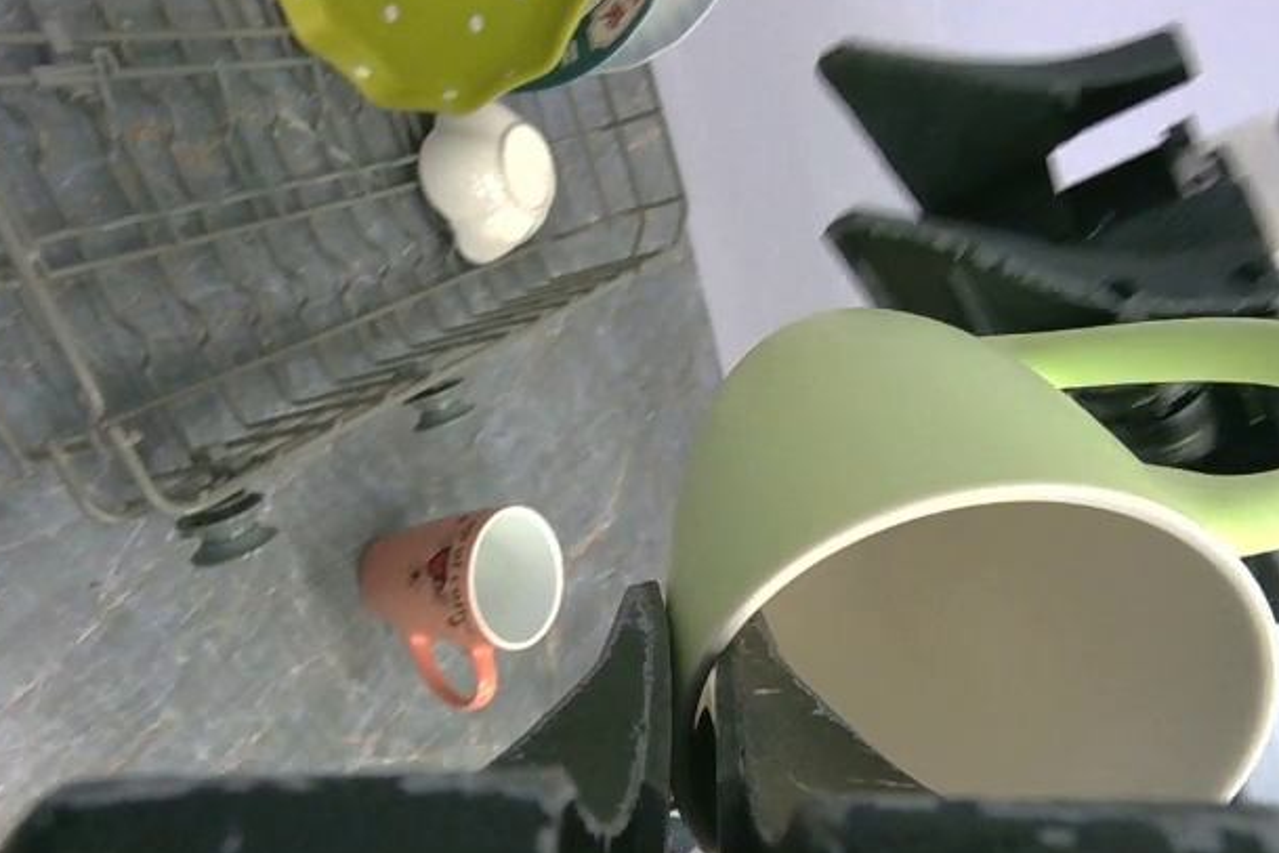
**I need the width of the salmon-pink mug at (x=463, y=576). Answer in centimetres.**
9.0 centimeters, roughly.

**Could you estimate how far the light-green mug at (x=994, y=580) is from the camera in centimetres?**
It's roughly 16.4 centimeters from the lens.

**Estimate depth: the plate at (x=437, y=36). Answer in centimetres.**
I'd estimate 43.4 centimeters.

